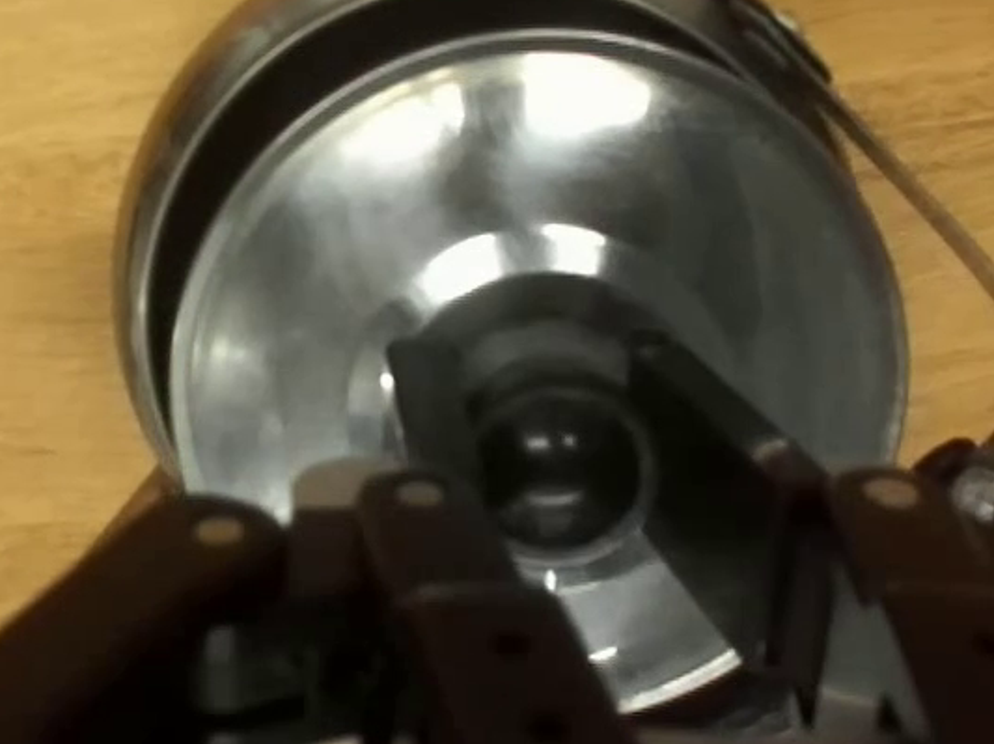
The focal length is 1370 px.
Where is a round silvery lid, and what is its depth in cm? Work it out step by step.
Pixel: (538, 153)
Edge pixels: (183, 287), (878, 232)
Size in the image = √((878 − 183)² + (287 − 232)²) = 697 px
True size ≈ 8.8 cm
Depth = focal length × true size ÷ size in the image = 1370 × 8.8 ÷ 697 = 17.3 cm
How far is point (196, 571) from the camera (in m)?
0.112
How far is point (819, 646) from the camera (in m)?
0.109
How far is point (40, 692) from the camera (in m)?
0.097
